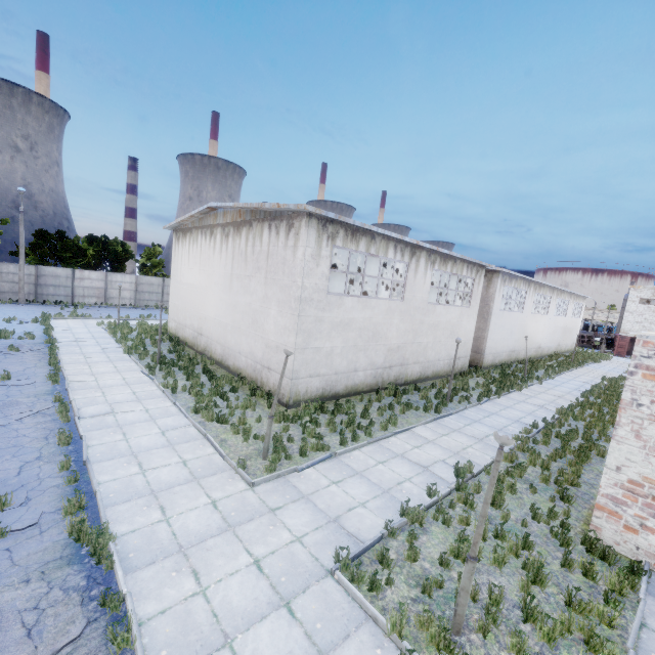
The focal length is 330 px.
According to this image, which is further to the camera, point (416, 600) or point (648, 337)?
point (648, 337)

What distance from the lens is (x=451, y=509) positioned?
8.47m

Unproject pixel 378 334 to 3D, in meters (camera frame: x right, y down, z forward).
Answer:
(2.59, 0.34, 16.77)

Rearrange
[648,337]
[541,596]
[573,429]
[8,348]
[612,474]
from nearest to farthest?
[541,596] → [648,337] → [612,474] → [573,429] → [8,348]

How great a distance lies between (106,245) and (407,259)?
3867 centimetres

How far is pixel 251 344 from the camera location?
15914mm

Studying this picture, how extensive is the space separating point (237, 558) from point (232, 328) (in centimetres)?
1240

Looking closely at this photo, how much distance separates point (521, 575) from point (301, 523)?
461 cm

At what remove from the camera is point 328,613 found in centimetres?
539

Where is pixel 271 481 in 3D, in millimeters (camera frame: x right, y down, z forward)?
(-1482, 4093, 8703)

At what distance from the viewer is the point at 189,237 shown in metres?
22.0

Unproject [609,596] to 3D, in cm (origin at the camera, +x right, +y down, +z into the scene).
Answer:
(551, 525, 640)

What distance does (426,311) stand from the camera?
63.7 ft

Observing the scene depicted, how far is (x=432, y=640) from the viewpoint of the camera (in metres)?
5.16

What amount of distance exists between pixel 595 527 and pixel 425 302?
42.3 feet

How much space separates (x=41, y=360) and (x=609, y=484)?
73.1ft

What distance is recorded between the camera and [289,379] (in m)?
13.6

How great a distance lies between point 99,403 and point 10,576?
7.54 m

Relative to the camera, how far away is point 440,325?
2083 cm

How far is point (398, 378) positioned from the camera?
18719 millimetres

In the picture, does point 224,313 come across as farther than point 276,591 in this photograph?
Yes

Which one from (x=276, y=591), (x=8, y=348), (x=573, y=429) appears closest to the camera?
(x=276, y=591)

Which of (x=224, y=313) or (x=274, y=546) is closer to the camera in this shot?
(x=274, y=546)
